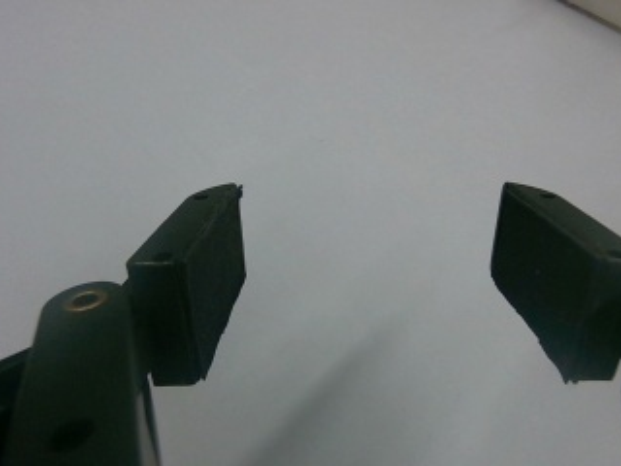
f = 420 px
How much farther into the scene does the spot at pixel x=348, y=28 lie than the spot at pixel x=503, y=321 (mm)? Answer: 129 millimeters.
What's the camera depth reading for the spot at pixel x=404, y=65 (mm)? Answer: 270 millimeters.
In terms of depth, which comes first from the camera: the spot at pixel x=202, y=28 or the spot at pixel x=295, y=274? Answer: The spot at pixel x=295, y=274.
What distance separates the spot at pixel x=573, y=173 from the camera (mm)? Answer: 221 millimeters.
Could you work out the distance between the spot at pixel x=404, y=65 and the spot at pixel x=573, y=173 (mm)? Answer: 124 millimeters.
